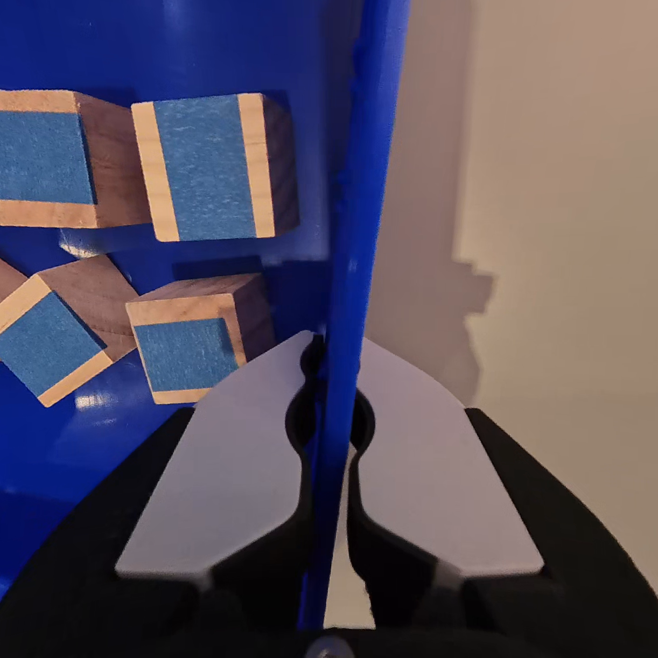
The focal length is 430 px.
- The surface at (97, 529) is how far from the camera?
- 6.8 cm
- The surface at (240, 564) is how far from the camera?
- 6.4 cm
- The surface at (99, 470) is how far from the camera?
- 22.1 cm
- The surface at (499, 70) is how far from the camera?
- 15.2 cm
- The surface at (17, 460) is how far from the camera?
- 22.7 cm
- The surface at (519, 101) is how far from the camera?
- 15.3 cm
